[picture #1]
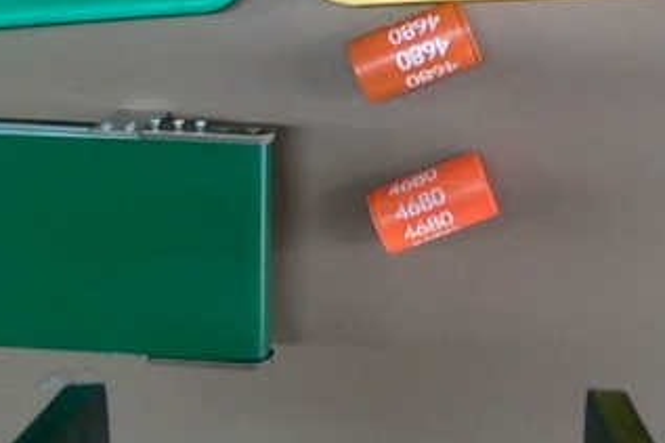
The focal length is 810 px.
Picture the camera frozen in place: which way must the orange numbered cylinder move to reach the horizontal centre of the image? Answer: Left
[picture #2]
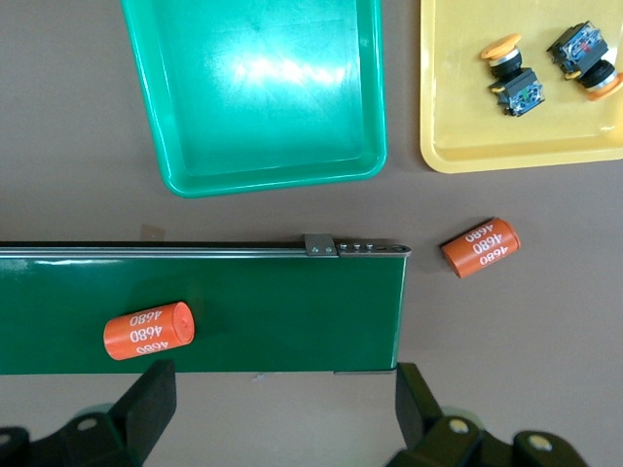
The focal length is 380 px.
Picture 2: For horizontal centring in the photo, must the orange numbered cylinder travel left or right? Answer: Right
